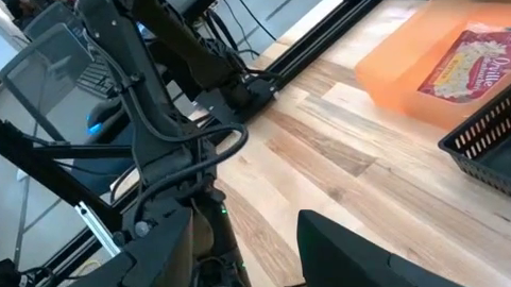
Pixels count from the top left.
the black basket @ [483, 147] left-right relation to gripper: right
